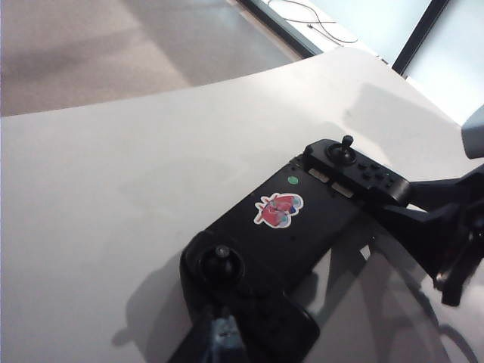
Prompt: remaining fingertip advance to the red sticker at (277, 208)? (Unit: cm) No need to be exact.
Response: The red sticker at (277, 208): 18 cm.

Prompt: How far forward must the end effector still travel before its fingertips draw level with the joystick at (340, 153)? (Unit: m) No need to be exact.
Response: That'd be 0.24 m.

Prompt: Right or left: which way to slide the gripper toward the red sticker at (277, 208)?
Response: Easy: right.

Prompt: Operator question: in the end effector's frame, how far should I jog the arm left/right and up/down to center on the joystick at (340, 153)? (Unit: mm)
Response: The in-plane displacement from the gripper axis to the joystick at (340, 153) amounts to 96 mm to the right and 58 mm down.

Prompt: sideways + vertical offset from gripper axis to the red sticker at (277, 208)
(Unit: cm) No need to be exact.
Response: Shift 3 cm to the right and 8 cm down.

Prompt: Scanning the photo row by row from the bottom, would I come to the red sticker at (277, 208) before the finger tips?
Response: No.

